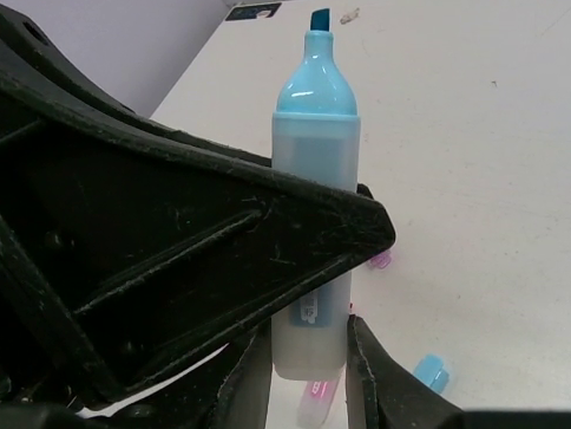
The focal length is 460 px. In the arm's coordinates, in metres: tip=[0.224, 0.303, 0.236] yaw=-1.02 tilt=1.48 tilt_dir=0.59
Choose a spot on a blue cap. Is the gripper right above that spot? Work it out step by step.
Blue cap: pixel (430, 371)
Where the gripper would land: (310, 328)
Error right in the image ≈ -0.002 m
Error up in the image ≈ 0.060 m (measured parallel to the ground, though from here the point appears below the landing spot)
Image right, in the arm's axes = (cos(yaw), sin(yaw)) = (cos(-1.02), sin(-1.02)) = (0.523, -0.852)
Image up, in the arm's axes = (-sin(yaw), cos(yaw)) = (0.852, 0.523)
Move = error right × image right + error up × image up = -0.002 × (0.523, -0.852) + 0.060 × (0.852, 0.523) = (0.050, 0.033) m
Goal = tip + move = (0.224, 0.303) + (0.050, 0.033) = (0.274, 0.336) m
Length of the move = √(0.050² + 0.033²) = 0.060 m
Lined up (within 0.02 m)? 0.060 ≥ 0.02, so no
